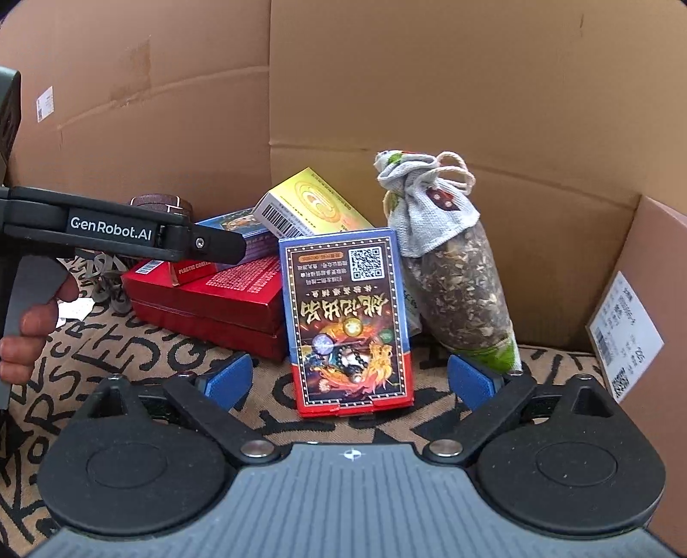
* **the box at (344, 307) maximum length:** 92 mm
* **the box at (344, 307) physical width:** 59 mm
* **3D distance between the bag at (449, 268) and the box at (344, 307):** 54 mm
